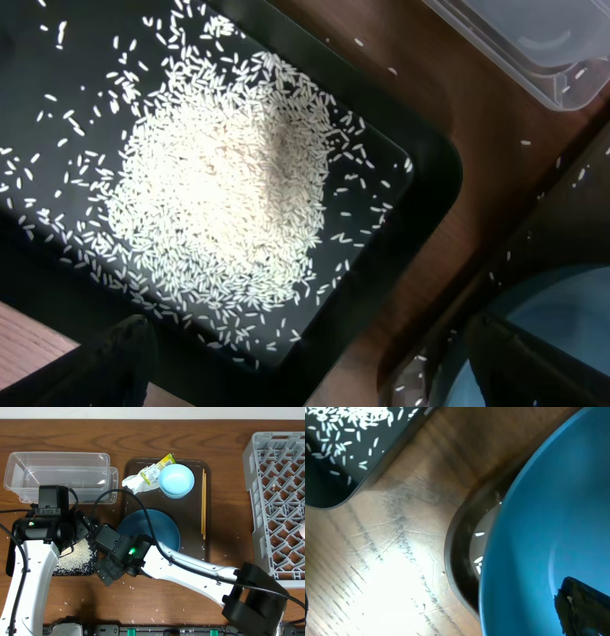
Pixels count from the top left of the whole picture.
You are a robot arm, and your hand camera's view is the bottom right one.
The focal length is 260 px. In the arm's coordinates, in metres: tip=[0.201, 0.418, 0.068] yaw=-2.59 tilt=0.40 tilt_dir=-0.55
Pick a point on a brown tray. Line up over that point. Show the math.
Brown tray: pixel (455, 553)
Where the gripper would land: (447, 557)
Gap right in the image ~ 0.004 m
Gap up in the image ~ 0.002 m
Image right, in the arm's axes = (cos(yaw), sin(yaw)) = (cos(-2.59), sin(-2.59)) = (-0.852, -0.524)
Image up, in the arm's axes = (-sin(yaw), cos(yaw)) = (0.524, -0.852)
Move = gap right * image right + gap up * image up = 0.004 * (-0.852, -0.524) + 0.002 * (0.524, -0.852) = (-0.002, -0.004) m
Target = tip + move = (0.201, 0.418) + (-0.002, -0.004) = (0.199, 0.414) m
Length of the move = sqrt((-0.002)**2 + (-0.004)**2) = 0.004 m
Already lined up (within 0.02 m)? 0.004 < 0.02, so yes
